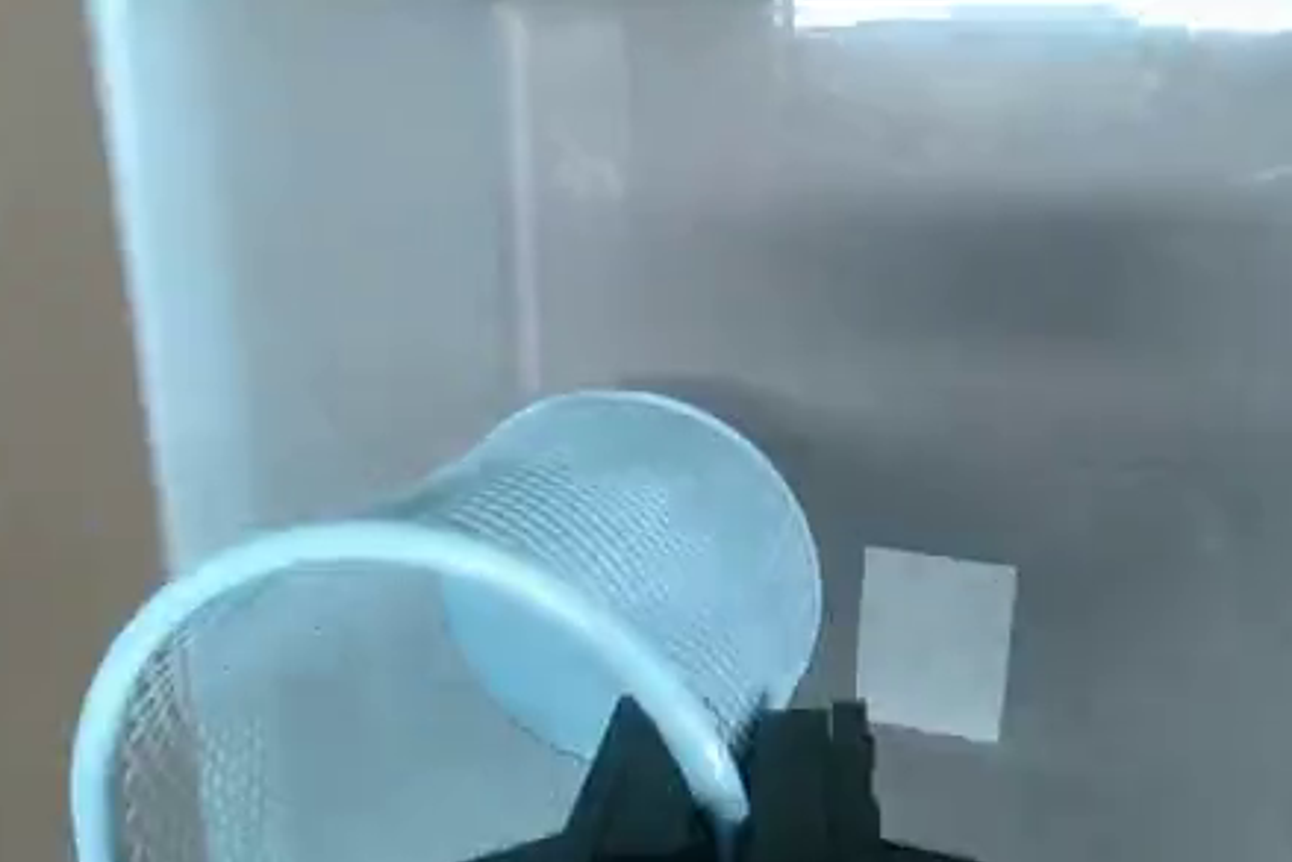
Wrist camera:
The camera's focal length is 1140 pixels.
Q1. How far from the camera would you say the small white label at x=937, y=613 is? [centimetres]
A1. Looks like 26.8 centimetres.

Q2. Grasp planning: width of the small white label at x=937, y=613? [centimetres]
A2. Something like 3.5 centimetres.

